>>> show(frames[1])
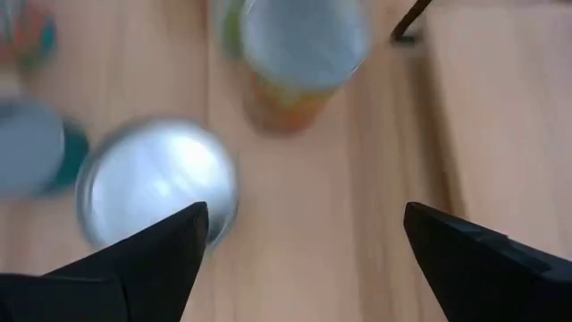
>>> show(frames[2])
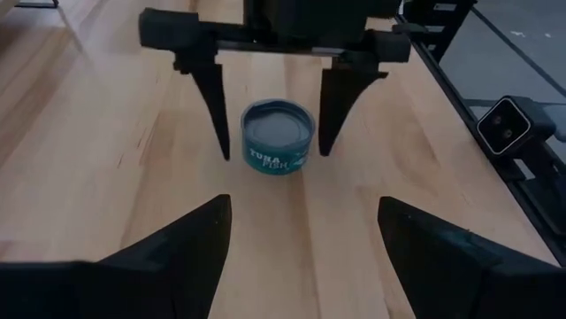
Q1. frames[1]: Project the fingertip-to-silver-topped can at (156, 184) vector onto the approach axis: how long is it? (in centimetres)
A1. 1.4 cm from the fingertips.

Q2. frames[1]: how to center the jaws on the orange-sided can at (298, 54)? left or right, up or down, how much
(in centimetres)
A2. 0.4 cm left and 5.6 cm up in the gripper's own frame.

